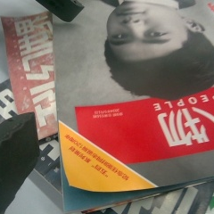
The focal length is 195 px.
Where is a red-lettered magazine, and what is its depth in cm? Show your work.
Position in the image: (29, 67)
Edge pixels: (10, 79), (54, 73)
Size in the image = √((54 − 10)² + (79 − 73)²) = 44 px
Actual size ≈ 3.9 cm
Depth = focal length × actual size ÷ size in the image = 195 × 3.9 ÷ 44 = 17.3 cm
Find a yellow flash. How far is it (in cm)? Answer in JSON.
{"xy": [97, 166], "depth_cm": 11.2}
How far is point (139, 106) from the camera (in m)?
0.144
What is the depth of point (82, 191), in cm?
11.5
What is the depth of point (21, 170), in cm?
7.3
